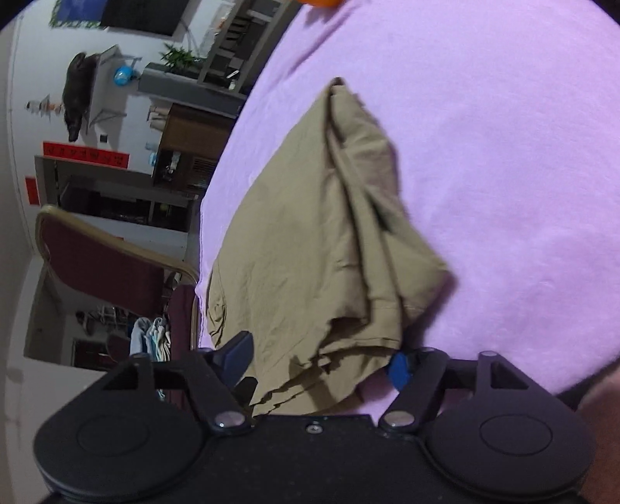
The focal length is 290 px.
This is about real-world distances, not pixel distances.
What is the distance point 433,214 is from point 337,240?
0.052m

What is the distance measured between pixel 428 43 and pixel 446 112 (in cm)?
7.1

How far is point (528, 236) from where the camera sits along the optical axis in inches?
3.67

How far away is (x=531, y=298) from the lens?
0.292 ft

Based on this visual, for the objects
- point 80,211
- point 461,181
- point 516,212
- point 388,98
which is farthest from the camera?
point 80,211

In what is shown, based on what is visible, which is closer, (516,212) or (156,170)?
(516,212)

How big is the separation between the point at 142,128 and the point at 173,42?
0.892 m

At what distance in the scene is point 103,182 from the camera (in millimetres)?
3204

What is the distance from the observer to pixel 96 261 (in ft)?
1.979

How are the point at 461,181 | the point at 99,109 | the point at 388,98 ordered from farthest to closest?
the point at 99,109 > the point at 388,98 > the point at 461,181

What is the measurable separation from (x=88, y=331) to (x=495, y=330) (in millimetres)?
5814

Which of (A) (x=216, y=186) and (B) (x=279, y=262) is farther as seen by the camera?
(A) (x=216, y=186)

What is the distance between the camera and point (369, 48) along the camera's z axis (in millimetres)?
201

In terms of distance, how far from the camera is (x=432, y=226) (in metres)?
0.138

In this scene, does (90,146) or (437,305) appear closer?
(437,305)

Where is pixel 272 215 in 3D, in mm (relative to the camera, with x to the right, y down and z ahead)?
(-34, -40, 218)

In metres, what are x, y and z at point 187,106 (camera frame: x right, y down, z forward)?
(-1.063, -1.330, 1.934)

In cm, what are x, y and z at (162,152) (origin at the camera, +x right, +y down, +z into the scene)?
(-132.6, -99.3, 208.9)

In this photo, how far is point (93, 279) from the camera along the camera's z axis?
0.664 meters

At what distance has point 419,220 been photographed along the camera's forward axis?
0.478ft

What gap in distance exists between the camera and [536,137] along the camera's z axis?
3.53 inches

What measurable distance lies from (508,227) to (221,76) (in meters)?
2.457

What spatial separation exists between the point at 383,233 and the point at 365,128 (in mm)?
77
